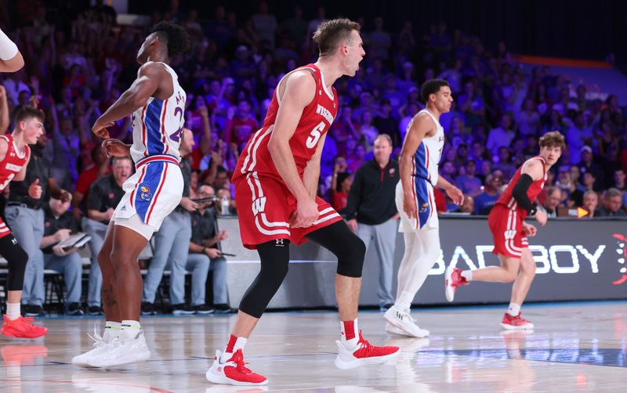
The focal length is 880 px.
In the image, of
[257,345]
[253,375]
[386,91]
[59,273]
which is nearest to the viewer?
[253,375]

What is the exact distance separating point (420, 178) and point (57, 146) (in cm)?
661

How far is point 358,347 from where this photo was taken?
15.9 feet

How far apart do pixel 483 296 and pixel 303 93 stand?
7508 millimetres

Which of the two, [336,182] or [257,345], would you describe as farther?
[336,182]

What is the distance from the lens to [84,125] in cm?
1288

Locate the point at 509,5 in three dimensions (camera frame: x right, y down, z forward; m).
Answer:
(4.76, -4.63, 21.44)

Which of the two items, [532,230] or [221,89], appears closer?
[532,230]

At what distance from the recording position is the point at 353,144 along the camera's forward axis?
48.1 ft

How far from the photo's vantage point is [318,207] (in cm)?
479

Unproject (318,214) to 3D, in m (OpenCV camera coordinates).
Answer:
(0.03, 0.09, 4.54)

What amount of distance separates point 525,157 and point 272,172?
12895 mm

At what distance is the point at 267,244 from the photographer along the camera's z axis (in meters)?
4.56

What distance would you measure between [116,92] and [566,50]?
12610mm

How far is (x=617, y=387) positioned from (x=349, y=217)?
21.8 feet

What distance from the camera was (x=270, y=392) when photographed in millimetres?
4164

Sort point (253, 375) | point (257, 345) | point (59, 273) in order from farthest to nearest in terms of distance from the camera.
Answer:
point (59, 273), point (257, 345), point (253, 375)

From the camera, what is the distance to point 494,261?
11492 mm

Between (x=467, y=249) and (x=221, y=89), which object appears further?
(x=221, y=89)

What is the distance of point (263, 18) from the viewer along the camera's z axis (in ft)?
57.2

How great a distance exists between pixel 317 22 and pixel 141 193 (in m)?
13.5

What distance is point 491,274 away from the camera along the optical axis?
27.3 ft

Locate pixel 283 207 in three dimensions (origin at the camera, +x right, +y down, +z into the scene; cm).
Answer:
(-16, 6, 464)
